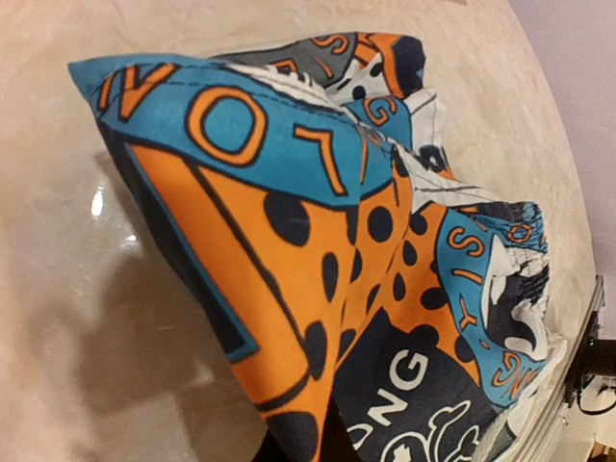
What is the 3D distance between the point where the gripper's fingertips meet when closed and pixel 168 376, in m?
0.064

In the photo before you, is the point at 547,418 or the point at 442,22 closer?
the point at 442,22

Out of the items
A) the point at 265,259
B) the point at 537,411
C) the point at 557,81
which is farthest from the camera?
the point at 557,81

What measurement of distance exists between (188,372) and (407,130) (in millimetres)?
162

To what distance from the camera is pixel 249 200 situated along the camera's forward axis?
63 millimetres

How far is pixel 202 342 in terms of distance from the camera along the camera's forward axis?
0.129 meters

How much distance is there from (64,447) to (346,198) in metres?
0.152

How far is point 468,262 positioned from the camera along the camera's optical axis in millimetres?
149

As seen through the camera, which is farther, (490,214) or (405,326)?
(490,214)

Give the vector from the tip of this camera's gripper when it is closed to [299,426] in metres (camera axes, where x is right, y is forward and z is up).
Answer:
(-0.002, -0.033, 0.011)

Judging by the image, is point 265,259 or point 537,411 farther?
point 537,411

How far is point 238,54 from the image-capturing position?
147mm

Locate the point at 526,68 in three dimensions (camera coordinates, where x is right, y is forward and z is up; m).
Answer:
(0.330, 0.374, 0.235)

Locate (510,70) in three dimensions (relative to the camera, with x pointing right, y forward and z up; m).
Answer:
(0.264, 0.333, 0.200)

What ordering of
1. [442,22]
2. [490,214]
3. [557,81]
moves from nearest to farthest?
[490,214]
[442,22]
[557,81]

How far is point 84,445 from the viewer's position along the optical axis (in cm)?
9.5

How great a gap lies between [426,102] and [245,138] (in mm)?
150

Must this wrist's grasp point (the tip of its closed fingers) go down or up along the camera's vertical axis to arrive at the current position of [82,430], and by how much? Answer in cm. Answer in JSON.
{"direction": "down", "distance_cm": 3.3}

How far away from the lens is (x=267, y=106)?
2.83 inches

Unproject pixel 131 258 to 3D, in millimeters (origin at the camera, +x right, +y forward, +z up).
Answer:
(-70, 119, -13)

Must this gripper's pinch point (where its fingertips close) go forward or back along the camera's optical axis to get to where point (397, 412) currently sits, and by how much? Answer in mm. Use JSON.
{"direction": "forward", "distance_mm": 19}

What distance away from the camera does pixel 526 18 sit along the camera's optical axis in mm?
425

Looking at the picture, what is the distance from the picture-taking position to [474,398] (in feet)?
0.418

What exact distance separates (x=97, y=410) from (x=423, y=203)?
178mm

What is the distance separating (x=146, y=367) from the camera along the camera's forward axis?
116mm

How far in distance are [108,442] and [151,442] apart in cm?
2.0

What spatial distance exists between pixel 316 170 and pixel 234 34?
0.123 metres
